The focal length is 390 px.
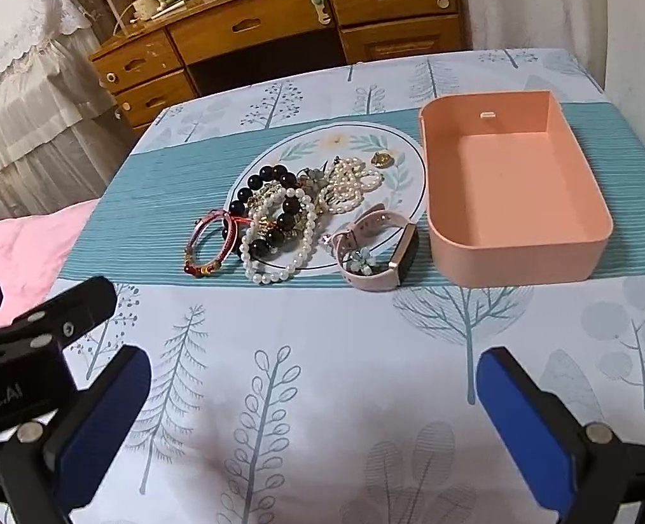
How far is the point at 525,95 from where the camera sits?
301mm

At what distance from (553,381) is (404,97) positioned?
13.60 inches

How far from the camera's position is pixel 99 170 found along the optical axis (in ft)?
4.122

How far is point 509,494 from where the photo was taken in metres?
0.170

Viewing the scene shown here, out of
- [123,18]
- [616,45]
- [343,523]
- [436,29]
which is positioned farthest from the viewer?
[123,18]

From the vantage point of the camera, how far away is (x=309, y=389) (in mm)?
245

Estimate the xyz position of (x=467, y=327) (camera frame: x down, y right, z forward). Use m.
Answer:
(0.043, 0.094, 0.240)

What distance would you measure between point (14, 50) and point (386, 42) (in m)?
1.368

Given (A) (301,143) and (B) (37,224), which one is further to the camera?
(B) (37,224)

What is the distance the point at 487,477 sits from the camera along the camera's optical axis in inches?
7.10

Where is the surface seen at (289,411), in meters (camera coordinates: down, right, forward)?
(0.097, -0.021, 0.239)

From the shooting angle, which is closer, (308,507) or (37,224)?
(308,507)

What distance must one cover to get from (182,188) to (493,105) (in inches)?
13.60

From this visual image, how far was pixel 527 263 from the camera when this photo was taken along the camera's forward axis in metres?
0.226

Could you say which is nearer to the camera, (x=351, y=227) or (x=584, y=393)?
(x=584, y=393)

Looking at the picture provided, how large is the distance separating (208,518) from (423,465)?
0.139 m

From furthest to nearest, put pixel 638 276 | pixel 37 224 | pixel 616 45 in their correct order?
pixel 37 224 > pixel 616 45 > pixel 638 276

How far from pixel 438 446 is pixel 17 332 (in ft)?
0.692

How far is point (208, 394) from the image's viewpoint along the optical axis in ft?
0.854

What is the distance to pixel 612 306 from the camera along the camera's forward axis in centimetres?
21.2

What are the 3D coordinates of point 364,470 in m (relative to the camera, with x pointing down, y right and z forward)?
(0.122, 0.025, 0.204)

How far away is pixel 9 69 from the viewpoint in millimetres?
1008

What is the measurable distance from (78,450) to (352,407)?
0.185 metres
